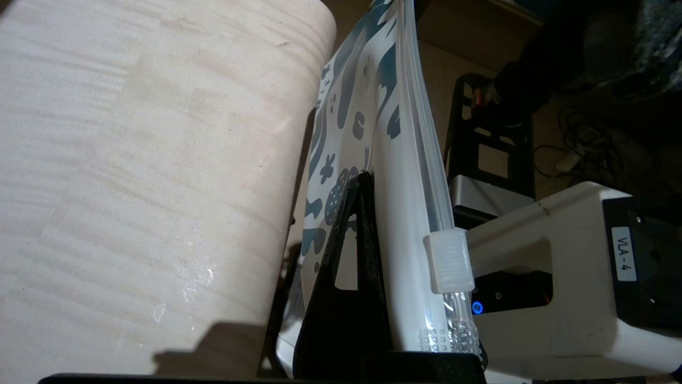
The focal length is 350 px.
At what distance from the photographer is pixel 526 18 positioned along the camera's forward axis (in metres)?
1.281

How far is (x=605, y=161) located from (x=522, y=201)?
4.649 feet

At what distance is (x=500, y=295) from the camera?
0.492m

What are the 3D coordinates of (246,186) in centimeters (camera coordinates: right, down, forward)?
(-6.3, -0.7, 23.0)

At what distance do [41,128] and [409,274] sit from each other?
0.790ft

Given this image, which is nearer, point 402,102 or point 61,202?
point 402,102

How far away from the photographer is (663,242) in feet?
0.797

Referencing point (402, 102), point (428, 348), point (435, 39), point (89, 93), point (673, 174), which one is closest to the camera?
point (428, 348)

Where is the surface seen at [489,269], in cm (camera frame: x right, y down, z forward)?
(18.1, 8.9, 42.0)

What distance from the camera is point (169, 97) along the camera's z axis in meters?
0.234

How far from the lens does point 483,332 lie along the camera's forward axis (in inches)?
14.16

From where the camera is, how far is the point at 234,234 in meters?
0.217

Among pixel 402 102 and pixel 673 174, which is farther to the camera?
pixel 673 174

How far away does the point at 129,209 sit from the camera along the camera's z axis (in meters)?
0.202

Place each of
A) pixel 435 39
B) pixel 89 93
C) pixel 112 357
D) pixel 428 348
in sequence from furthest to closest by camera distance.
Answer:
pixel 435 39 > pixel 89 93 > pixel 112 357 > pixel 428 348

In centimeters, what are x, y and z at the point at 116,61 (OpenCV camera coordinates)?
(-15.2, -9.2, 23.2)

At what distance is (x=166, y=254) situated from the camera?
200 mm

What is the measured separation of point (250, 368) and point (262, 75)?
8.04 inches

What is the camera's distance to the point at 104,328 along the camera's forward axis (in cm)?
17.8

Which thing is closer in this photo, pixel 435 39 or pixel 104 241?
pixel 104 241

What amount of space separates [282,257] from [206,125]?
0.344ft

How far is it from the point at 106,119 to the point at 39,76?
0.048 metres

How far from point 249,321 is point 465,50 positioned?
5.187ft
